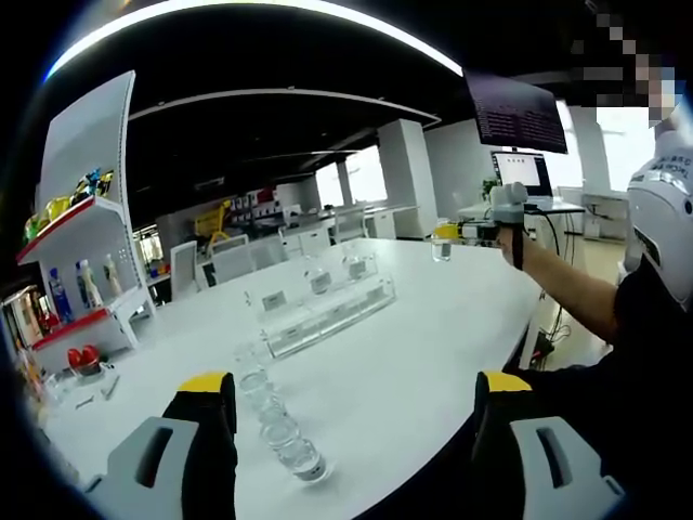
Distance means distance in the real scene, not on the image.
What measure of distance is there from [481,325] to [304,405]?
13.94 inches

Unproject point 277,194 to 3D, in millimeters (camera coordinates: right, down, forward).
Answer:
(-1945, -1784, 5459)

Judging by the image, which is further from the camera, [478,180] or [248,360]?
[478,180]

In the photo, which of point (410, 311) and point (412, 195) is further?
point (412, 195)

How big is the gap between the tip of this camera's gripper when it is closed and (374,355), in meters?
0.289

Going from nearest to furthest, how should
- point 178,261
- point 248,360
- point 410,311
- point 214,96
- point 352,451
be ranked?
1. point 352,451
2. point 248,360
3. point 410,311
4. point 178,261
5. point 214,96

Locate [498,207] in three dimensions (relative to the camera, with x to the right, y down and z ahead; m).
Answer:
(0.258, -0.101, 0.341)

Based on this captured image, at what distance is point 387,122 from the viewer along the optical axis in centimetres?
433.7

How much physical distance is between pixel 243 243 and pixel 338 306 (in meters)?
2.076

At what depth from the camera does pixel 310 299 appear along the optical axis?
510mm

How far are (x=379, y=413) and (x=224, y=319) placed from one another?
0.593 m

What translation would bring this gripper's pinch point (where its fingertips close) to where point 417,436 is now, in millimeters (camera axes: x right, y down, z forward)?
(79, 156, 87)

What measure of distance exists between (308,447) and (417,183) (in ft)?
15.420

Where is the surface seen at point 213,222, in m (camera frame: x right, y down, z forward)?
(-1.672, -0.497, 2.344)

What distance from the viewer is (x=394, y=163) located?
4420 mm

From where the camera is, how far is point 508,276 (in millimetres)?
562

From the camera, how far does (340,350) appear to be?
421 mm

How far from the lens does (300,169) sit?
18.704 ft

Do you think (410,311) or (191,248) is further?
(191,248)

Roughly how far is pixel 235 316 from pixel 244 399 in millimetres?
397

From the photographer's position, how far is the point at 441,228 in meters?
0.430

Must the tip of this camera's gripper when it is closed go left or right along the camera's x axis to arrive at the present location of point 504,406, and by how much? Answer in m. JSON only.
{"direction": "right", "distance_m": 0.064}

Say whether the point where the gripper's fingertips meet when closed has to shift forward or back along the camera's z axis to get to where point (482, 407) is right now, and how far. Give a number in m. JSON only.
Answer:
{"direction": "back", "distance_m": 0.050}

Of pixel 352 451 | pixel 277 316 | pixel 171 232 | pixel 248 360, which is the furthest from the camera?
pixel 171 232

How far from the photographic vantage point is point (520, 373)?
373mm

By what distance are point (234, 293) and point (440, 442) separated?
0.940 m

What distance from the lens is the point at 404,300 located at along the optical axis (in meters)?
0.573
